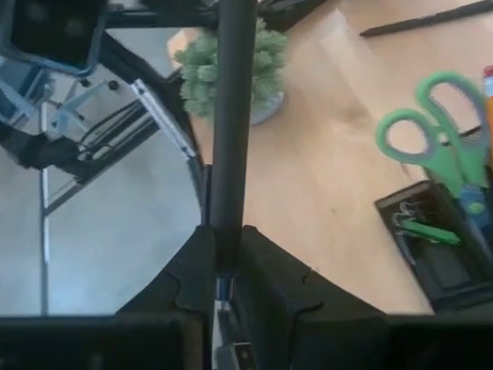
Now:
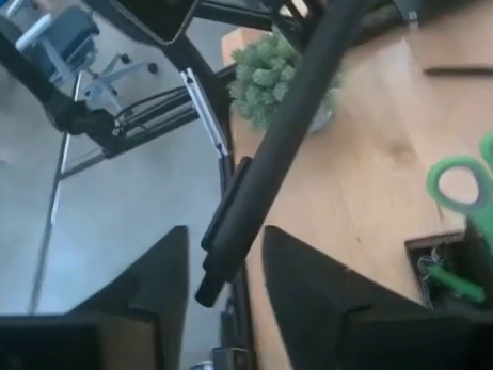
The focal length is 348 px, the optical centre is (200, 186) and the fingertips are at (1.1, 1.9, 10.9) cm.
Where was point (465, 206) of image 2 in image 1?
[418, 156]
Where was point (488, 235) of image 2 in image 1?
[444, 179]
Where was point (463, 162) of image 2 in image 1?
[404, 115]
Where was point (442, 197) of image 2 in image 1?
[395, 153]
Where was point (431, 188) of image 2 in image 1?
[382, 145]
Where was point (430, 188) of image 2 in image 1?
[381, 146]
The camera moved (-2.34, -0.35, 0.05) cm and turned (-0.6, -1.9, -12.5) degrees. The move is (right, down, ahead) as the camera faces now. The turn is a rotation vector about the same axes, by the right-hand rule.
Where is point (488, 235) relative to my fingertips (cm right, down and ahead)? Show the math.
Match in image 1: (444, 179)
Lens distortion: small
Corrected for the turn = (444, 179) rotated by (0.6, 1.9, 12.5) degrees = (457, 231)
Shift in x = 457 − 488 = -31 px
Pixels from centre = 457 − 200 = 257 px
Depth = (focal length × move right − pixels from centre × move ahead) ÷ shift = (348 × (-2.34) − 257 × 0.05) ÷ (-31) = (-814.32 − 12.85) ÷ (-31) = -827.17 ÷ (-31) = 26.7 cm
Right of the camera ≈ 22.4 cm
Down from the camera ≈ 3.8 cm
Offset = (right, down, depth) − fingertips = (22.4, 3.8, 26.7) − (1.1, 1.9, 10.9) = (21.3, 1.9, 15.8) cm
Would closing now pinch that exact spot? no
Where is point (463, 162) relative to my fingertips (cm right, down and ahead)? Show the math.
Match in image 1: (404, 115)
Lens distortion: small
Corrected for the turn = (404, 115) rotated by (0.6, 1.9, 12.5) degrees = (431, 158)
Shift in x = 431 − 463 = -32 px
Pixels from centre = 431 − 200 = 231 px
Depth = (focal length × move right − pixels from centre × move ahead) ÷ shift = (348 × (-2.34) − 231 × 0.05) ÷ (-32) = (-814.32 − 11.55) ÷ (-32) = -825.87 ÷ (-32) = 25.8 cm
Right of the camera ≈ 19.8 cm
Down from the camera ≈ -1.8 cm
Offset = (right, down, depth) − fingertips = (19.8, -1.8, 25.8) − (1.1, 1.9, 10.9) = (18.7, -3.7, 14.9) cm
Would closing now pinch that exact spot? no
